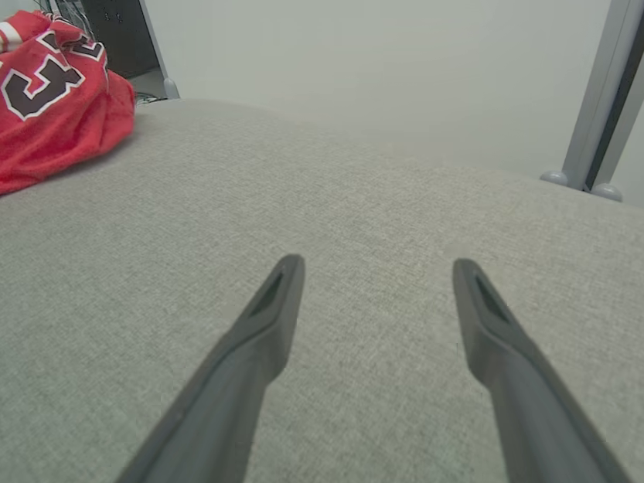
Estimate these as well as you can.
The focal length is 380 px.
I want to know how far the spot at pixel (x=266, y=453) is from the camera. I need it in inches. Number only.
4.9
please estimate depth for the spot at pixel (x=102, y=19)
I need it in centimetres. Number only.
213.7
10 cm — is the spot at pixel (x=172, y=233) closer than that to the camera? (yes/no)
no
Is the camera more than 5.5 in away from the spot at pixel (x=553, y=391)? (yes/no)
no
